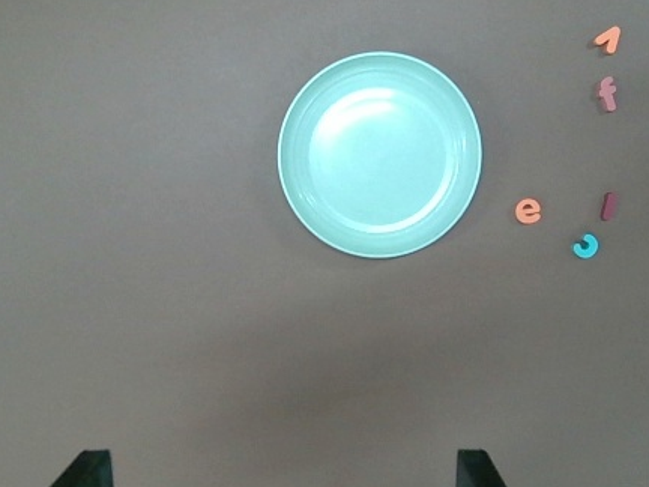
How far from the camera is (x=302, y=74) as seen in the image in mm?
577

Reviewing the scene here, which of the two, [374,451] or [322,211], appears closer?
[322,211]

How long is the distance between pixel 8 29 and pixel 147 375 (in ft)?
1.237

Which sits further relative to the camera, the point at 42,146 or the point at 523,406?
the point at 523,406

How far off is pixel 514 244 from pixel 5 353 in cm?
54.9

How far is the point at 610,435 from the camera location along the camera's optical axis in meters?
0.628

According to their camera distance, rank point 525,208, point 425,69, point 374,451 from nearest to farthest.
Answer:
1. point 425,69
2. point 525,208
3. point 374,451

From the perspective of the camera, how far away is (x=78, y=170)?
590 mm

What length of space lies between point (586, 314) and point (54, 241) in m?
0.560

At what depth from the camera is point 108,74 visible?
0.577 metres

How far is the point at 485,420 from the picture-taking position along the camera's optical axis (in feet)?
2.053

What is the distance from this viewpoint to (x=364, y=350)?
2.018 feet

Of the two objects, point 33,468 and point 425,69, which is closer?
point 425,69

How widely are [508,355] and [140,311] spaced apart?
391 millimetres

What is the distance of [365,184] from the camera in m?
0.586

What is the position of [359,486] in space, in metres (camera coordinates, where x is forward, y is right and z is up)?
(0.636, 0.039, -0.266)

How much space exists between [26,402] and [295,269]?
0.325m

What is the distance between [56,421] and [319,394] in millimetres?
287

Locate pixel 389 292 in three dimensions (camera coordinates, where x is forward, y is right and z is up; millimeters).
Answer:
(607, 68, -51)

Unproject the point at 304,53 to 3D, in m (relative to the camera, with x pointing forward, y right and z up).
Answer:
(0.574, -0.020, 0.188)

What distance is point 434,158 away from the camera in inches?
22.93

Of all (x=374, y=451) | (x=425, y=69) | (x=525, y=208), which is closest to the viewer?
(x=425, y=69)

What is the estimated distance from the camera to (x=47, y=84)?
0.578 metres
